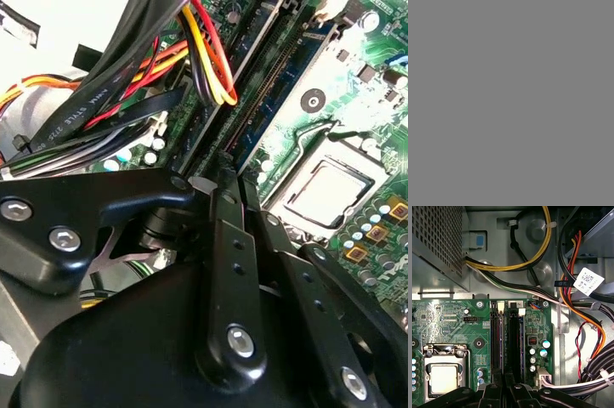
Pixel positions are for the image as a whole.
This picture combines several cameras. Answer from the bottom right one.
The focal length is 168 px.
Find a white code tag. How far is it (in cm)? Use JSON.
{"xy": [588, 281], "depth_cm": 10.3}
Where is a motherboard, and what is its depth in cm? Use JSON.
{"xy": [449, 319], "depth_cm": 18.8}
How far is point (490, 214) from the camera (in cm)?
20.0
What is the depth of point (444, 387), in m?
0.180
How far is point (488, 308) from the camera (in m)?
0.186
